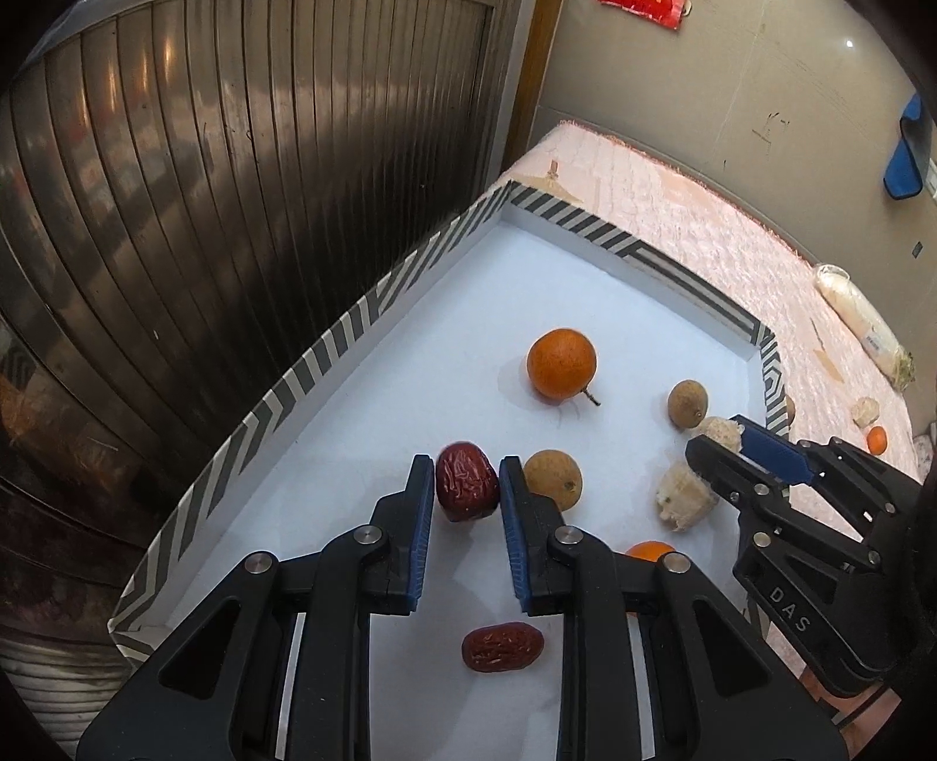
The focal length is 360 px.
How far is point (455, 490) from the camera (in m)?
0.11
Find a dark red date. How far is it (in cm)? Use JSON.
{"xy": [512, 645], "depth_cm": 9.6}
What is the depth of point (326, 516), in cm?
12.6
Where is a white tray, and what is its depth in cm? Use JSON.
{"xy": [417, 379], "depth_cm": 16.5}
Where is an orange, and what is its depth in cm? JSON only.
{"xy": [561, 360], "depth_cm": 14.8}
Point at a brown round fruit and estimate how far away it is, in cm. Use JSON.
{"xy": [551, 474], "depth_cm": 12.6}
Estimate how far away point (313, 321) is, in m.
0.37
